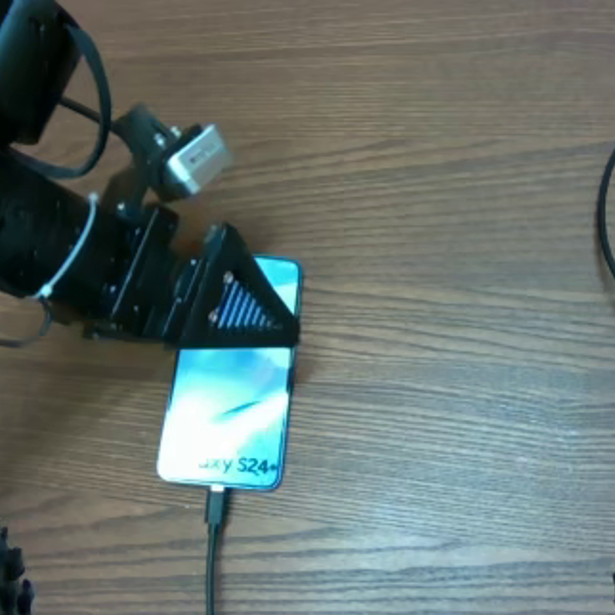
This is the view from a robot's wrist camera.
(1) Does the phone located at (232, 392) appear on the right-hand side relative to the gripper?
a. No
b. Yes
Solution: a
(2) how far ahead of the gripper tips is the phone located at (232, 392) along its axis
a. 28.4 centimeters
b. 13.6 centimeters
c. 59.2 centimeters
Solution: a
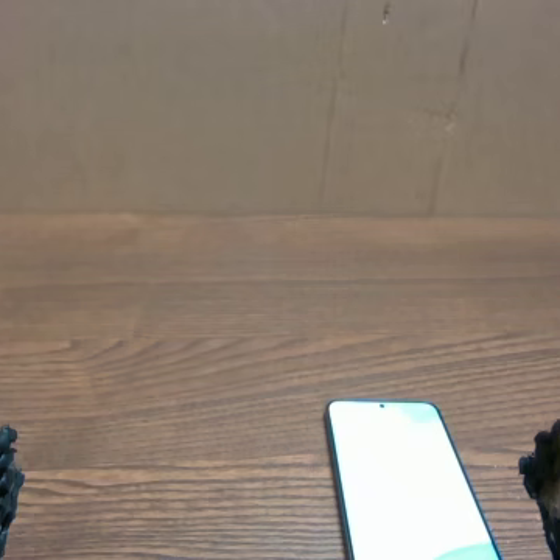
(3) Does the phone located at (411, 515) appear on the right-hand side relative to the gripper?
a. Yes
b. No
Solution: a
(4) how far ahead of the gripper tips is the phone located at (411, 515) along its axis
a. 5.3 centimeters
b. 25.7 centimeters
c. 2.4 centimeters
d. 11.7 centimeters
Solution: d
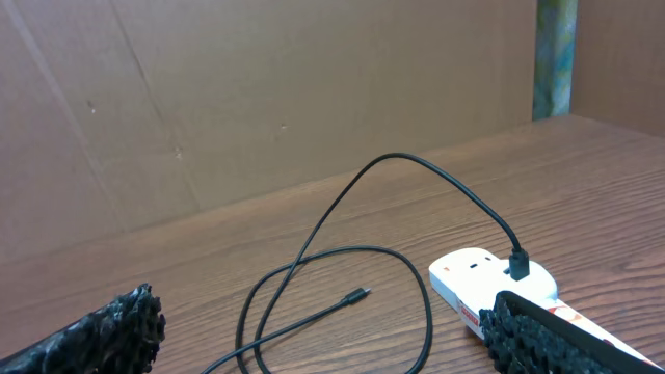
(5) Does the black plug located at (517, 260) appear on the right-hand side relative to the gripper?
a. No
b. Yes
Solution: b
(6) how far ahead of the gripper tips is the black plug located at (517, 260) along its axis
a. 6.5 centimeters
b. 14.1 centimeters
Solution: b
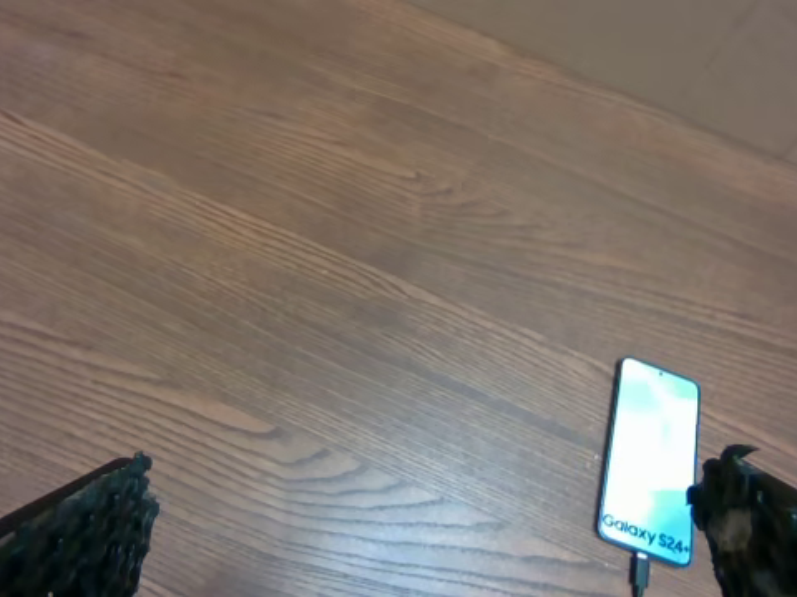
(7) Does the phone located at (650, 466) appear on the right-hand side relative to the gripper?
a. Yes
b. No
Solution: a
(8) how far ahead of the gripper tips is the phone located at (650, 466) along its axis
a. 13.5 centimeters
b. 26.1 centimeters
Solution: b
